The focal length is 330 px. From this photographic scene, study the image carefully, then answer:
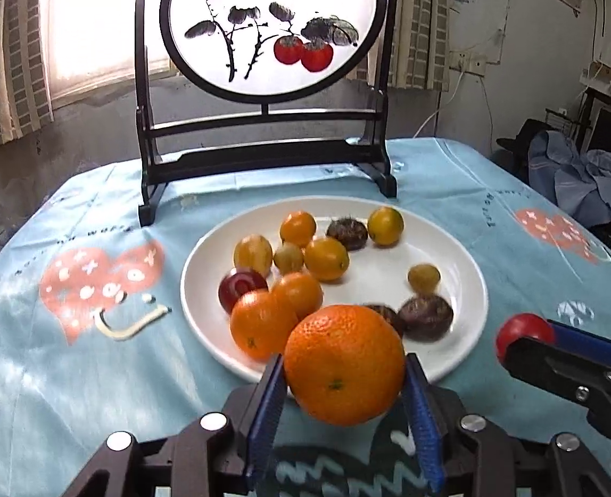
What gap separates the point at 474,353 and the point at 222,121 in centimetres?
41.2

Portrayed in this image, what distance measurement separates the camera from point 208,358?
23.0 cm

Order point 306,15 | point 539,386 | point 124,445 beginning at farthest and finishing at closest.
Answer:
point 306,15, point 539,386, point 124,445

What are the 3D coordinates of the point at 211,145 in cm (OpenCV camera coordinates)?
(-32.2, -34.9, 103.6)

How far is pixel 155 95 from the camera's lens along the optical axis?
902 millimetres

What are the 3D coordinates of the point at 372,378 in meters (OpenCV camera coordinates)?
(0.021, 0.042, 0.098)

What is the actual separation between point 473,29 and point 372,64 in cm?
56.1

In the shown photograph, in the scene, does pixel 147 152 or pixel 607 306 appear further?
pixel 147 152

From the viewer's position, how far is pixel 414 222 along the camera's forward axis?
0.344 metres

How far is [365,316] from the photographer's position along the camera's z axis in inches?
4.35

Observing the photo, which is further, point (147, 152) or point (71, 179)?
point (71, 179)

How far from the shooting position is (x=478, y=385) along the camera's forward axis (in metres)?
0.202

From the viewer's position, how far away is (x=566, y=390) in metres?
0.080

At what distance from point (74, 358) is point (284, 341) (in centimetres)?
18.5

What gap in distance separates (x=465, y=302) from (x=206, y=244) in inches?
9.40

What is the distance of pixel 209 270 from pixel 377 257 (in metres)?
0.165

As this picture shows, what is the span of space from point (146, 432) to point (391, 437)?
0.161 m

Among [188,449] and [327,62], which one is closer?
[188,449]

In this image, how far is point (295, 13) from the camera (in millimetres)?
355

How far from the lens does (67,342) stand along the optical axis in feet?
0.737

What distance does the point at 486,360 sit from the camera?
0.726 feet

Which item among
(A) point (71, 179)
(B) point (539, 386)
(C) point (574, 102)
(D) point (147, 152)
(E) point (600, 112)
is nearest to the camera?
(B) point (539, 386)

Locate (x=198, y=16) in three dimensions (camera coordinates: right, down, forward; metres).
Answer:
(-0.155, -0.320, 0.350)
